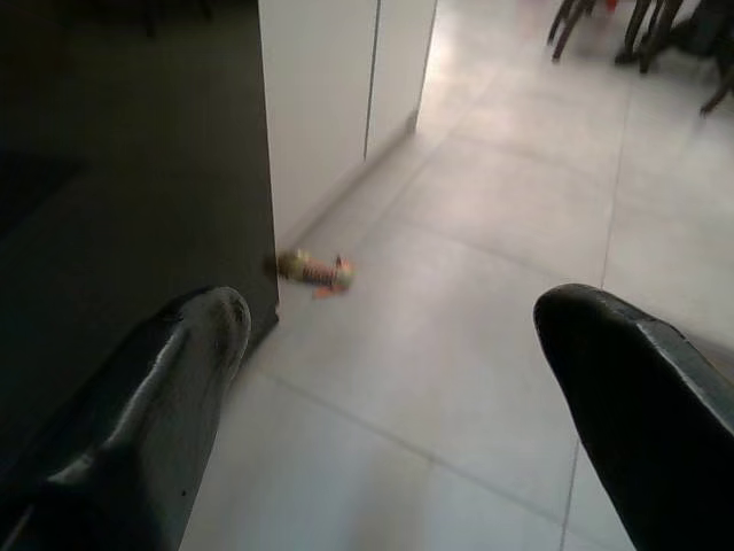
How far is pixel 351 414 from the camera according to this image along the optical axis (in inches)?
32.17

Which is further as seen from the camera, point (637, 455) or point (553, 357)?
point (553, 357)

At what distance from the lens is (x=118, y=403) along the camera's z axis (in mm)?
61

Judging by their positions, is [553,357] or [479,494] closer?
[553,357]

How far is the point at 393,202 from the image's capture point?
1249 millimetres

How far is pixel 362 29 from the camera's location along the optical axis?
0.918 meters

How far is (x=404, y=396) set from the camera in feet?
2.768

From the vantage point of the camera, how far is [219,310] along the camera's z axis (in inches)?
3.50

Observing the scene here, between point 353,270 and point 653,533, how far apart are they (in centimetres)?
98.0

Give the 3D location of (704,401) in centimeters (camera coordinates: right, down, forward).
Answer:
(4.5, 1.7, 6.1)

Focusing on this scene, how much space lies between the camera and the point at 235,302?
10.0cm

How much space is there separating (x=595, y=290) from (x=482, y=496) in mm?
753

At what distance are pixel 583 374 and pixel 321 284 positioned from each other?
929 mm

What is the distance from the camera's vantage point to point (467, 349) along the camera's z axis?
0.921 meters

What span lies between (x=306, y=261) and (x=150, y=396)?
3.098ft

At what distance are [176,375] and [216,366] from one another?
1.7 cm

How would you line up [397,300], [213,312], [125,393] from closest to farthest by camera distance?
[125,393], [213,312], [397,300]

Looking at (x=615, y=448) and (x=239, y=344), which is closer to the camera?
(x=615, y=448)

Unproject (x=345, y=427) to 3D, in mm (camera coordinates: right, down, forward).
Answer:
(-37, 273, 803)

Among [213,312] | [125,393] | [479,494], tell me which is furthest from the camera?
[479,494]

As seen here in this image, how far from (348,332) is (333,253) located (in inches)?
9.20

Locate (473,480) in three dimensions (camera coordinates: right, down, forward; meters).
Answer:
(0.172, 0.342, 0.753)

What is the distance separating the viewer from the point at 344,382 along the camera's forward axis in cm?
85.7
